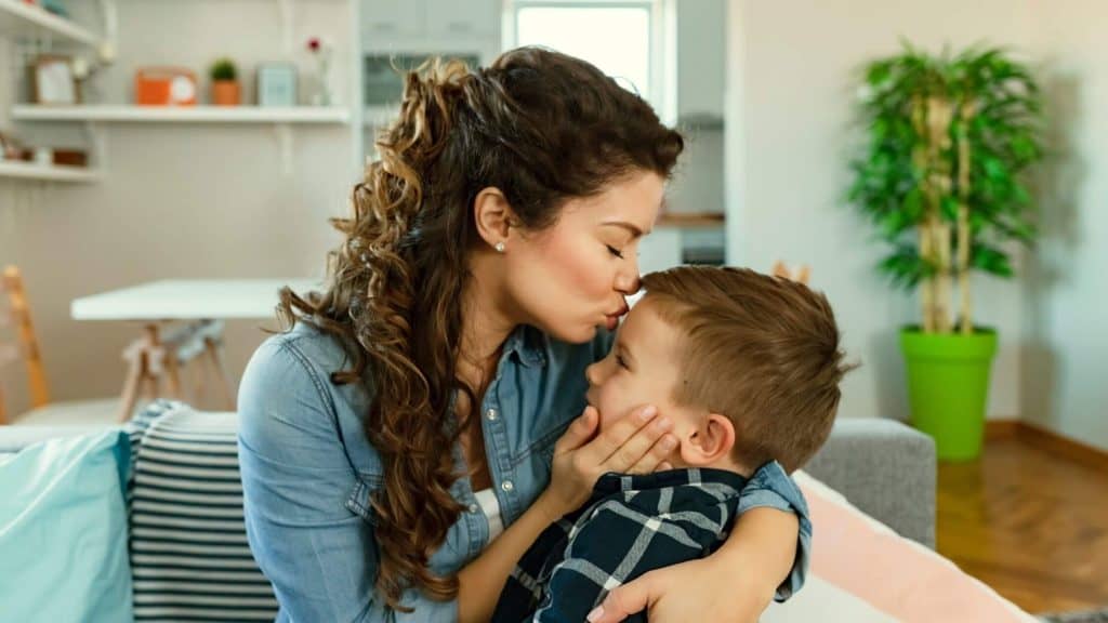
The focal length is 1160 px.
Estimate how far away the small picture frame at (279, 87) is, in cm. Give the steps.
Edges: (276, 61), (276, 107)
Physical size ~ 20.0 cm
Apparent size = 107 - 61 = 46 px
Distance from the camera = focal length * physical size / apparent size = 1160 * 20.0 / 46 = 504.3 cm
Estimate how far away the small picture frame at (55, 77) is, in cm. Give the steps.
Edges: (55, 55), (55, 105)
Physical size ~ 21.0 cm
Apparent size = 105 - 55 = 50 px
Distance from the camera = focal length * physical size / apparent size = 1160 * 21.0 / 50 = 487.2 cm
